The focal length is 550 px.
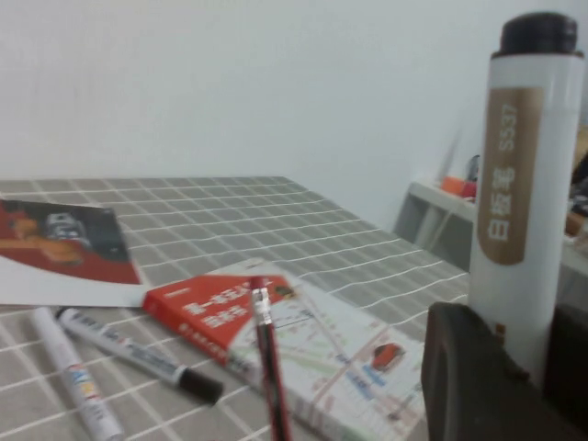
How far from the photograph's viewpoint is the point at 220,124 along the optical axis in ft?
2.786

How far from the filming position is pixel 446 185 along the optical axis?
1.376 m

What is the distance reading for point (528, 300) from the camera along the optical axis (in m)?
0.100

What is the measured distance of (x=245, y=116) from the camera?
87.7 centimetres

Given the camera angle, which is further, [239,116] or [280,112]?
[280,112]

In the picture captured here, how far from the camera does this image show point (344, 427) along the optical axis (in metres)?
0.397

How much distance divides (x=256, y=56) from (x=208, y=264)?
1.240 ft

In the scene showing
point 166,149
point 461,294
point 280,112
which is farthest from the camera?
point 280,112

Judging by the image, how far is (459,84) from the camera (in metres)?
1.278

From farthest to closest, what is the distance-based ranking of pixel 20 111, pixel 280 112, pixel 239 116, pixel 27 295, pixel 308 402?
pixel 280 112
pixel 239 116
pixel 20 111
pixel 27 295
pixel 308 402

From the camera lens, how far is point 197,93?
31.18 inches

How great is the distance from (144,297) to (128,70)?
0.346 m

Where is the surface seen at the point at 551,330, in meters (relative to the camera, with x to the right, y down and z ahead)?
(0.050, 0.019, 0.106)

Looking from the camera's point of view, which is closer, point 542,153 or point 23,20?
point 542,153

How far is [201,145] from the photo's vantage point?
0.844m

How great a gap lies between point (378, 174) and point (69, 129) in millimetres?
707

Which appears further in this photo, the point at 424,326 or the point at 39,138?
the point at 39,138

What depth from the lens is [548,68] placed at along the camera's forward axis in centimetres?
9.0

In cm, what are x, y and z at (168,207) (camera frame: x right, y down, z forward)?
(-15.4, -2.7, 72.0)

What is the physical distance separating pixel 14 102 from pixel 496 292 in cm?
64.6

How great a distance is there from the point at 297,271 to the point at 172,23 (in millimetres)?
355

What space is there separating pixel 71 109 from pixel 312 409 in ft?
1.562

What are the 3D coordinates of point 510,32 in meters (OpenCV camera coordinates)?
(0.037, -0.032, 0.092)
